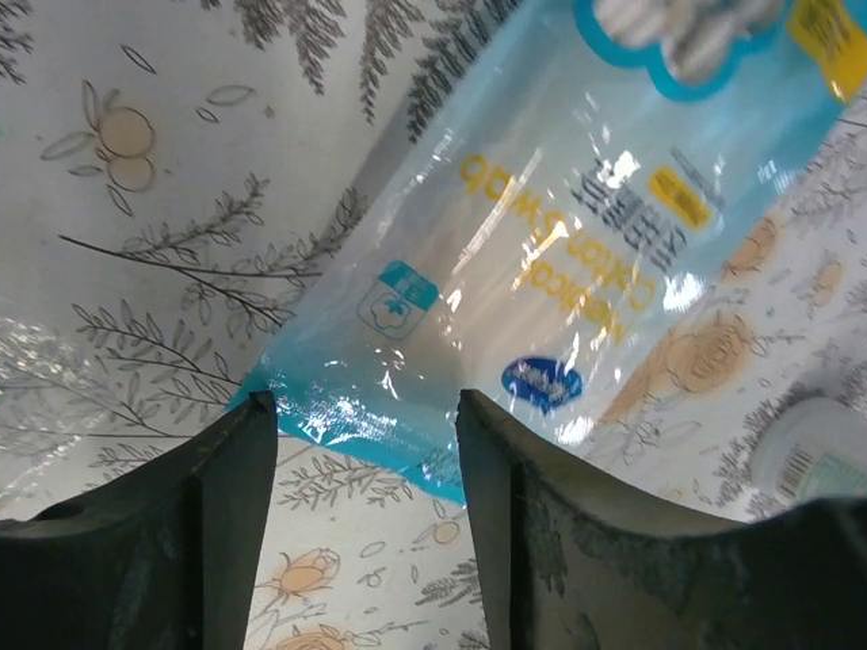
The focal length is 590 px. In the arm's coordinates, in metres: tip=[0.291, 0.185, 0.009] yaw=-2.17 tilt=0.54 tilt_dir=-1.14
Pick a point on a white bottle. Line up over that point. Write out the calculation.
White bottle: pixel (828, 454)
Spot straight below the gripper: (362, 398)
Gap right in the image: about 0.171 m
Gap up in the image: about -0.050 m
Image right, in the arm's axes = (cos(yaw), sin(yaw)) = (cos(-2.17), sin(-2.17)) = (-0.564, -0.826)
Image up, in the arm's axes = (-sin(yaw), cos(yaw)) = (0.826, -0.564)
Move = gap right * image right + gap up * image up = 0.171 * (-0.564, -0.826) + (-0.050) * (0.826, -0.564) = (-0.138, -0.113) m
Target = tip + move = (0.291, 0.185) + (-0.138, -0.113) = (0.153, 0.072) m
Distance to move = sqrt((-0.138)^2 + (-0.113)^2) = 0.178 m
Lined up before the move (within 0.02 m)? 0.178 >= 0.02, so no
